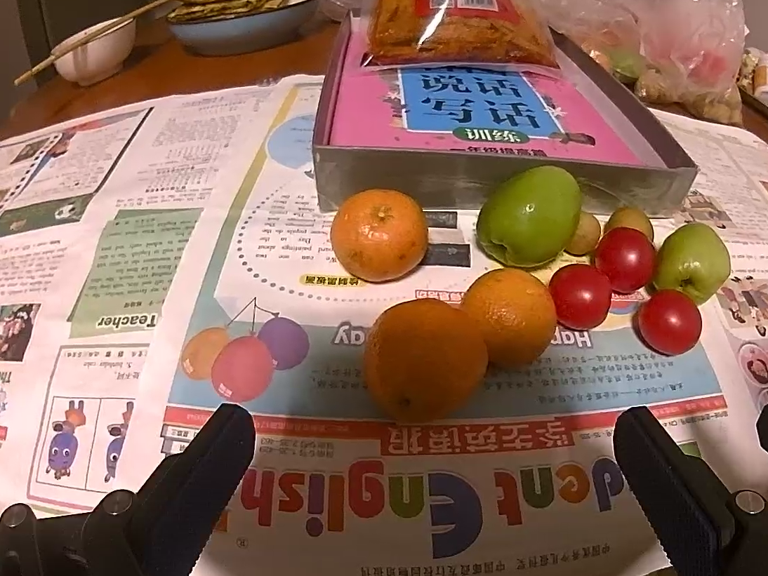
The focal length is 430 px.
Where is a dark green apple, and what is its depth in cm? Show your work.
Position in the image: (531, 214)
Edge pixels: (495, 189), (567, 243)
Apparent size = sqrt((567 - 495)^2 + (243 - 189)^2) = 90 px
Physical size ≈ 4.0 cm
Depth = focal length * physical size / apparent size = 430 * 4.0 / 90 = 19.1 cm
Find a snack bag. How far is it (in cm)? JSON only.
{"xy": [445, 5], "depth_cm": 31.7}
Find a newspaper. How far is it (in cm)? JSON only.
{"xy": [117, 274], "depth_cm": 17.8}
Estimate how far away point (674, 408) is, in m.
0.164
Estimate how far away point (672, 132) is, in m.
0.349
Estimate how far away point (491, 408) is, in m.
0.159
